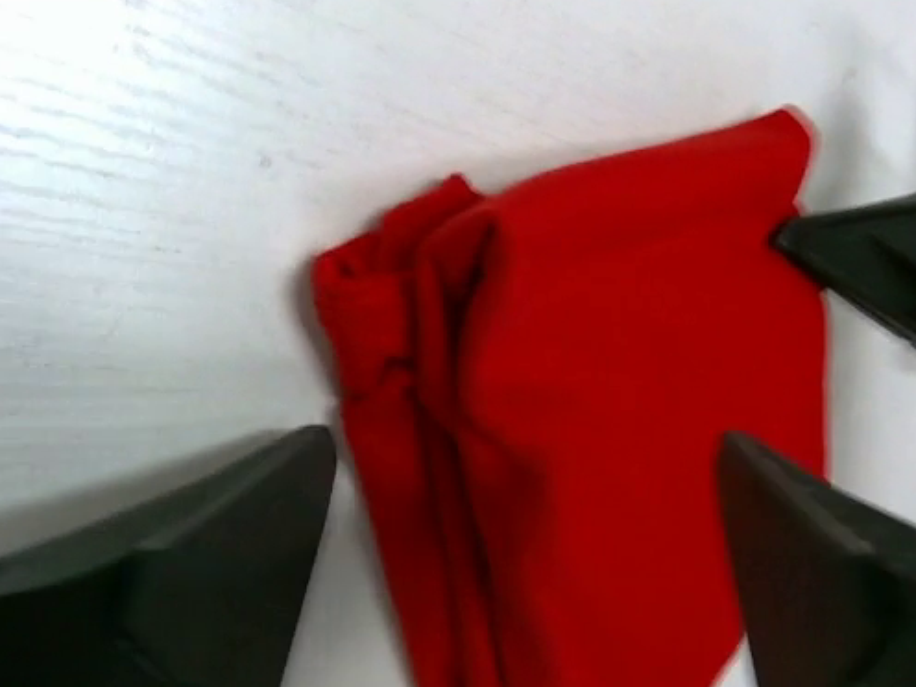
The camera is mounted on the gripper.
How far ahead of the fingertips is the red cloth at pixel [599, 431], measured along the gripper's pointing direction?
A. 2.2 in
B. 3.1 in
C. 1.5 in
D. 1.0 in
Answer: C.
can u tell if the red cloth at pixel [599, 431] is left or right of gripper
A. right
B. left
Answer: A.
